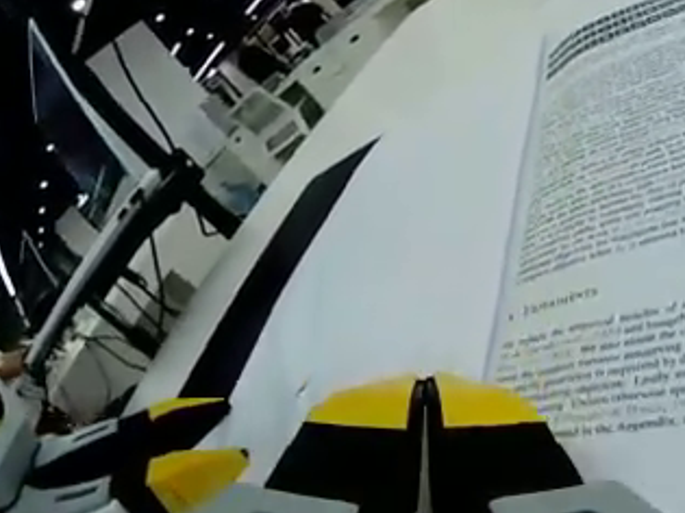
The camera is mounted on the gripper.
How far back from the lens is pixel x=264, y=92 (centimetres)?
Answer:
About 314cm.
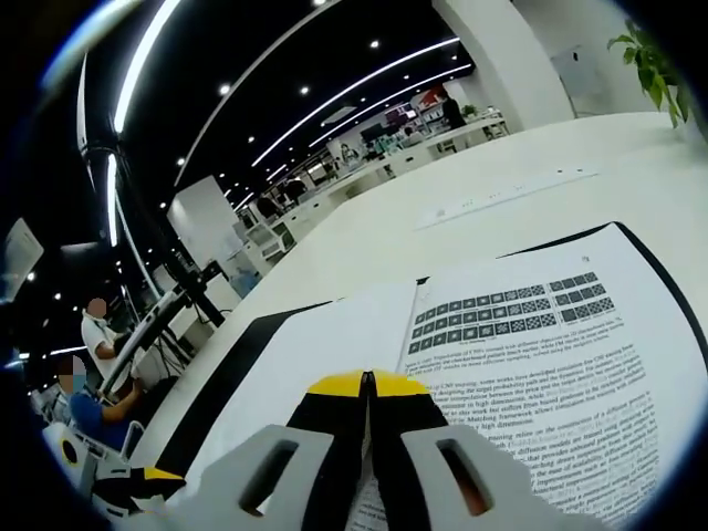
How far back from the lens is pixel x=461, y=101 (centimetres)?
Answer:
About 459cm.
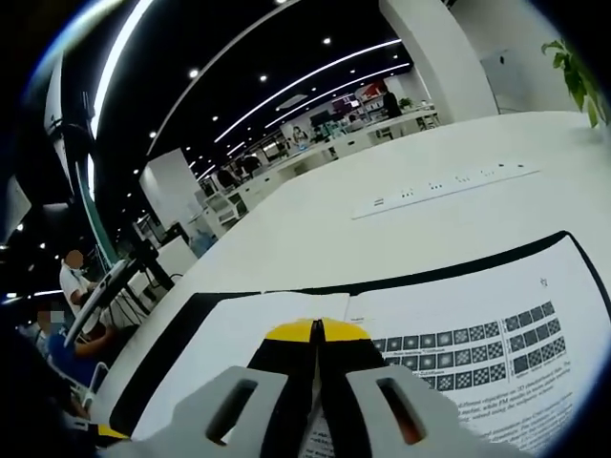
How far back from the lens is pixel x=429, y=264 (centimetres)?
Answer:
About 13cm.
